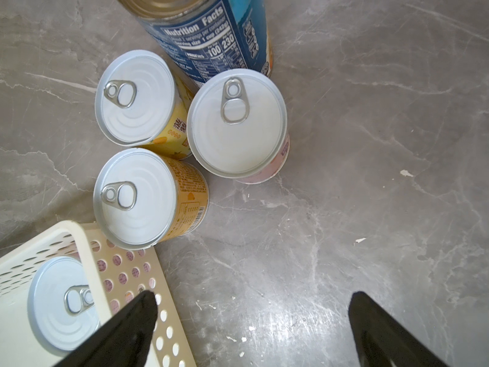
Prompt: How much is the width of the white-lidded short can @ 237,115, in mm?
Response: around 76 mm

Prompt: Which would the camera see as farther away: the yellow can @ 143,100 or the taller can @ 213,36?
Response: the yellow can

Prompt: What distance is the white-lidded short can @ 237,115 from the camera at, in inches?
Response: around 6.1 in

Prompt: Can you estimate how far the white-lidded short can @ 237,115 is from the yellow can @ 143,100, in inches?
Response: around 3.2 in

